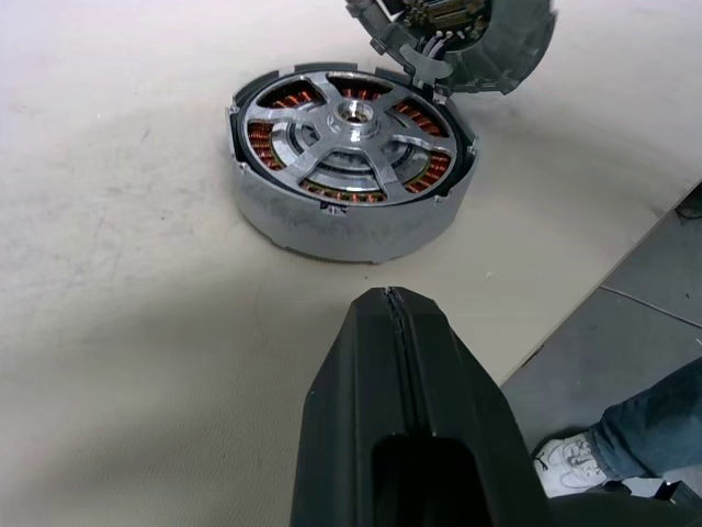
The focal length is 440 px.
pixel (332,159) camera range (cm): 15.6
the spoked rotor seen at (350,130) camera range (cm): 16.2
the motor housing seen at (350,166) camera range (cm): 15.5
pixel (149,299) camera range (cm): 13.9
